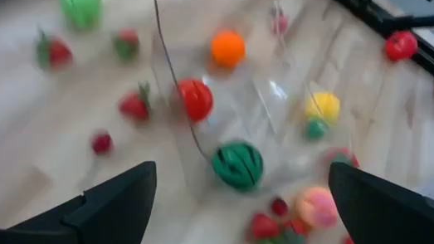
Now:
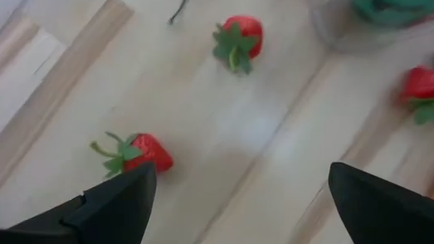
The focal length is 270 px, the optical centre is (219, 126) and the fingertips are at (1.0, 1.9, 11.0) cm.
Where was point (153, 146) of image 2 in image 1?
out of view
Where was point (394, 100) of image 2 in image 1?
[246, 236]
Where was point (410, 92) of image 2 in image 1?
[253, 231]
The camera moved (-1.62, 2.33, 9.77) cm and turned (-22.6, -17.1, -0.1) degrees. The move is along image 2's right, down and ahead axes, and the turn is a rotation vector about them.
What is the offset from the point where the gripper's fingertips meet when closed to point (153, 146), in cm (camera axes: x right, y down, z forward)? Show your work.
In image 1: out of view, so can't triangulate
Estimated depth: about 18.8 cm
Right of the camera = (x - centre x) * depth / focal length = (153 - 219) * 18.8 / 270 = -4.6 cm
Down from the camera = (y - centre y) * depth / focal length = (146 - 126) * 18.8 / 270 = 1.4 cm
Offset = (right, down, depth) - fingertips = (-4.6, 1.4, 18.8) - (1.0, 1.9, 11.0) = (-5.6, -0.5, 7.8) cm
Between the fingers? no
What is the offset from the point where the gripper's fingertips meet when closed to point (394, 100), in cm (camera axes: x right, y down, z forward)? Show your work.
In image 1: (246, 236)
Lens distortion: small
Corrected for the turn = (246, 236) rotated by (22.6, 17.1, 0.1) degrees = (328, 127)
Shift in x = 328 - 394 = -66 px
Pixels from centre = 328 - 219 = 109 px
Depth = (focal length * move right - pixels from centre * move ahead) / shift = (270 * (-1.62) - 109 * 9.77) / (-66) = (-437.4 - 1064.93) / (-66) = -1502.33 / (-66) = 22.8 cm
Right of the camera: about 15.0 cm
Down from the camera: about -2.2 cm
Offset = (right, down, depth) - fingertips = (15.0, -2.2, 22.8) - (1.0, 1.9, 11.0) = (14.0, -4.1, 11.8) cm
Between the fingers? no
